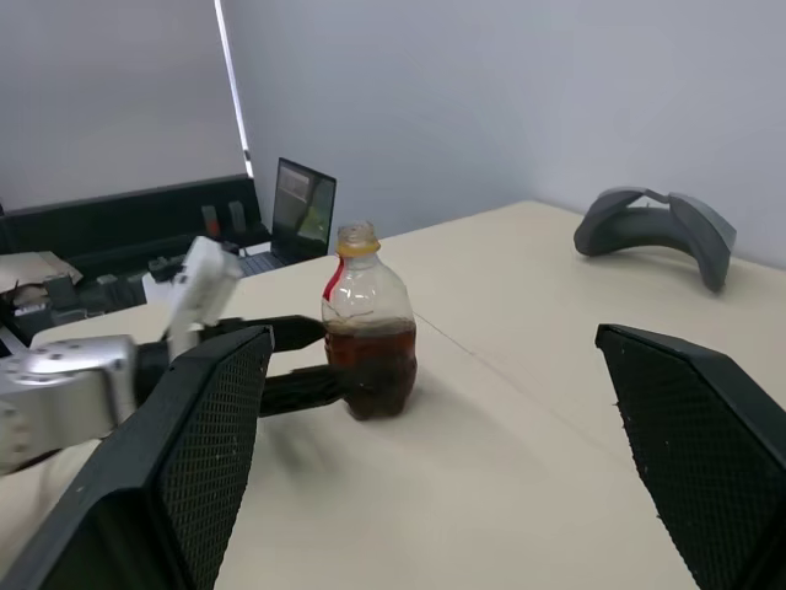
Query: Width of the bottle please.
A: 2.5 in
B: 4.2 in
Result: A
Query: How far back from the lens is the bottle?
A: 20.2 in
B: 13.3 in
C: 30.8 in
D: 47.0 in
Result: B
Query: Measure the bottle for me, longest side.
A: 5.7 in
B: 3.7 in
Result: A
